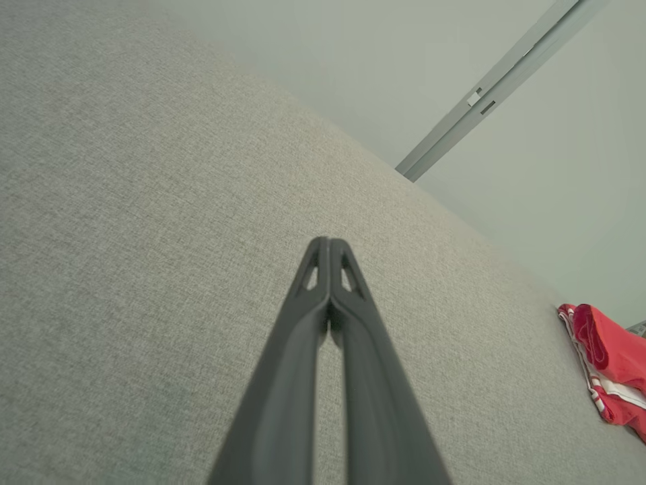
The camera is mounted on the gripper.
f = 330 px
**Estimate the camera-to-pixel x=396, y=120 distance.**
Roughly 0.681 m.

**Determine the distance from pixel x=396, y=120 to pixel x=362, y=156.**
Roughly 0.340 m.

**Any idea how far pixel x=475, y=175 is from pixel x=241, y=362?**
Roughly 0.722 m.

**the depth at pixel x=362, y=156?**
Roughly 0.395 m.

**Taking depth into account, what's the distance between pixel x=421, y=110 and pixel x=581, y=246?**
Roughly 0.549 m.

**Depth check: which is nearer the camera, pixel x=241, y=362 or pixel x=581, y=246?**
Pixel x=241, y=362.

